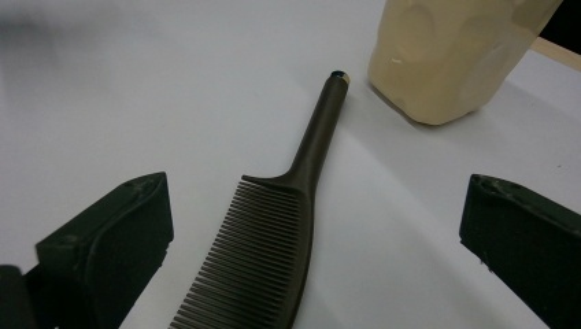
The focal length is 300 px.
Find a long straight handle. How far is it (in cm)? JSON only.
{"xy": [303, 174], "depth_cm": 17.7}
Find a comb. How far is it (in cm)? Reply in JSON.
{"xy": [244, 294], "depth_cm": 13.7}
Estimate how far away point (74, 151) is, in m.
0.195
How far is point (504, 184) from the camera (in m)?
0.080
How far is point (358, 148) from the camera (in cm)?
21.1
